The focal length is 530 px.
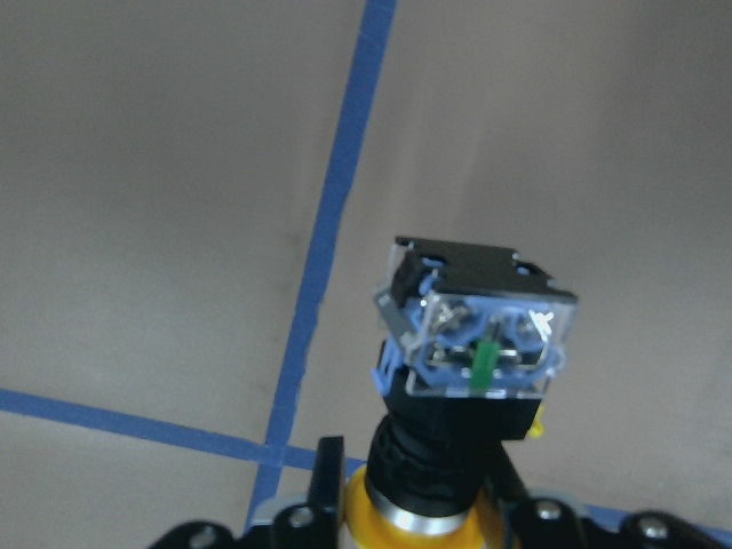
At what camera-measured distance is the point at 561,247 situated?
19.8cm

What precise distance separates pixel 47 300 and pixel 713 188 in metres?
0.250

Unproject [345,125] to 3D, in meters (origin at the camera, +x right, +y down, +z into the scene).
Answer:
(-0.007, -0.052, 0.183)

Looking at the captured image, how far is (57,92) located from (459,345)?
0.527 feet

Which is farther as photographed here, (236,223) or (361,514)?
(236,223)

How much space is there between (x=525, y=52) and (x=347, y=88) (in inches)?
2.40

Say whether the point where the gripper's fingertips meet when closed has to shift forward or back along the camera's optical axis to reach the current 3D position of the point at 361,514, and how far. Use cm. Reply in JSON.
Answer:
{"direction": "back", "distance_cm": 2.7}

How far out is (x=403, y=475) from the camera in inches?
4.82

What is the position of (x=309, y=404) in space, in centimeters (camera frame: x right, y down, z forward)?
(-2.3, 5.2, 21.4)

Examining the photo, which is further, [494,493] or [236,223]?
[236,223]

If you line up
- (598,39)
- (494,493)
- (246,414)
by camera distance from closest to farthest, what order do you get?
(494,493) < (598,39) < (246,414)

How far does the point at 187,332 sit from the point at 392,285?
4.46 inches

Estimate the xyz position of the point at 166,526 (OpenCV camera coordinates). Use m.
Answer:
(-0.087, 0.109, 0.230)

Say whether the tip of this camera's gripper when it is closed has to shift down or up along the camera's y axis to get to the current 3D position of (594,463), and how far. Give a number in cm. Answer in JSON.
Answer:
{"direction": "down", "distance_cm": 2.2}

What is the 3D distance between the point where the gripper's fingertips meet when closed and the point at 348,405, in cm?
5.8

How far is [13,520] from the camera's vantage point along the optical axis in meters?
0.227

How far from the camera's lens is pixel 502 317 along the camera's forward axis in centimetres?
10.5

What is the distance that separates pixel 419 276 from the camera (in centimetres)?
11.1

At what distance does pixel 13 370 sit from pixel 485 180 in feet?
0.639

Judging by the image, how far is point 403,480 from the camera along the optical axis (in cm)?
12.3

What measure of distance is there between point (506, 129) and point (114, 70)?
0.438 feet

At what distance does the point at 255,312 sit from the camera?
0.202 m

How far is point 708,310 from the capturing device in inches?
8.16

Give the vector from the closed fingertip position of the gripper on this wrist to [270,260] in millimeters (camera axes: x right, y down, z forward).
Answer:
(-48, -64, 36)

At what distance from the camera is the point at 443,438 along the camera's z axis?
0.115m

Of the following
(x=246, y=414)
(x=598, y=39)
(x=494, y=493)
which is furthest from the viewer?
(x=246, y=414)

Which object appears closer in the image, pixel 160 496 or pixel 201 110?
pixel 201 110
